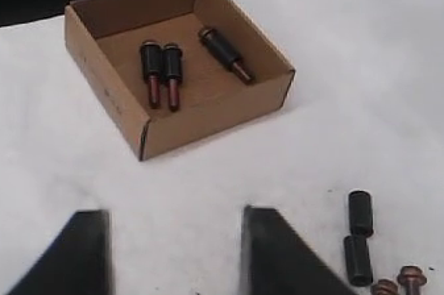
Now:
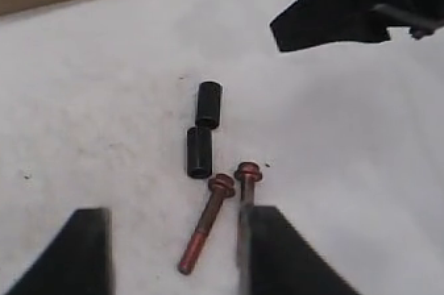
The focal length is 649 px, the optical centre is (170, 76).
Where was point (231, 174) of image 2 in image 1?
[393, 279]
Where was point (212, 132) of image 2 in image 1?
[368, 239]
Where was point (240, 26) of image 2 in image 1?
[381, 137]
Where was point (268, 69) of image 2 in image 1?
[416, 174]
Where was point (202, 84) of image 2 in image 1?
[350, 195]
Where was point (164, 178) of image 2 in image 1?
hidden
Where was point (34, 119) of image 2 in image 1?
[199, 241]
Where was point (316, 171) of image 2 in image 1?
out of view
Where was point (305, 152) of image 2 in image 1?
out of view
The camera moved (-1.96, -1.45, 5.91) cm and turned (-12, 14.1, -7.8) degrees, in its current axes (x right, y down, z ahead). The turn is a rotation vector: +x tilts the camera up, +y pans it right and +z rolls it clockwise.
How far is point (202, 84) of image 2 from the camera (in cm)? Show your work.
In image 1: (350, 195)
Lens distortion: small
Without the rotation = (350, 195) rotated by (12, -14.1, 7.8) degrees = (176, 67)
Disparity in x = 176 - 202 = -26 px
Pixels from centre = 176 - 170 = 6 px
Depth = (focal length * move right - pixels from centre * move ahead) / disparity = (649 * (-1.96) - 6 * 5.91) / (-26) = (-1272.04 - 35.46) / (-26) = -1307.5 / (-26) = 50.3 cm
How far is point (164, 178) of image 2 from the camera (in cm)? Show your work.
In image 1: hidden, so can't triangulate
Depth: about 44.8 cm
